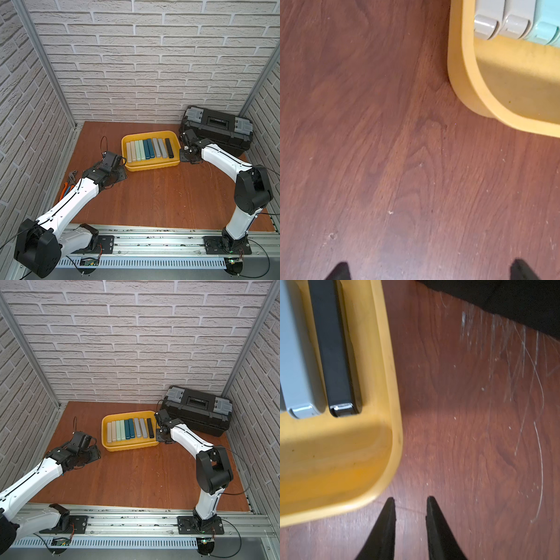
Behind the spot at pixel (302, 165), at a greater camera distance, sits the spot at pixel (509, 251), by 4.6 cm.
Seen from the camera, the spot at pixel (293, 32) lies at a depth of 19.8 cm.
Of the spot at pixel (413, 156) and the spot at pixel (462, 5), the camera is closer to the spot at pixel (462, 5).
